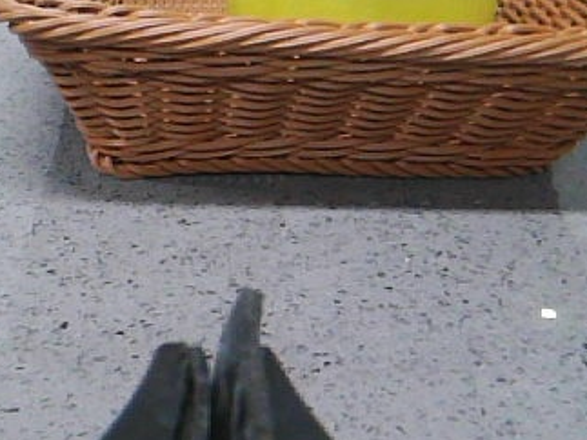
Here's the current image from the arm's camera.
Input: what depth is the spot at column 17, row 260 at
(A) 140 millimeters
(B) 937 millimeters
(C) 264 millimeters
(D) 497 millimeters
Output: (C) 264 millimeters
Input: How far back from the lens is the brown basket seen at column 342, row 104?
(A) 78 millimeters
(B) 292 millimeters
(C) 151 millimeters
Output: (B) 292 millimeters
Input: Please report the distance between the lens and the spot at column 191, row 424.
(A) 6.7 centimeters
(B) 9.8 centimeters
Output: (B) 9.8 centimeters
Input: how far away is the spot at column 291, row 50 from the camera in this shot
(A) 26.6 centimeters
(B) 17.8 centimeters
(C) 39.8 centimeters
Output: (A) 26.6 centimeters
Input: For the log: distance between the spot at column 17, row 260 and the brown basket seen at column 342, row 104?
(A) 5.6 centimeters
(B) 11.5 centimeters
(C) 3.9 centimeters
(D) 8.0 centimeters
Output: (B) 11.5 centimeters
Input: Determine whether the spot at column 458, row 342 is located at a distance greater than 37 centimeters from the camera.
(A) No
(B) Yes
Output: (A) No
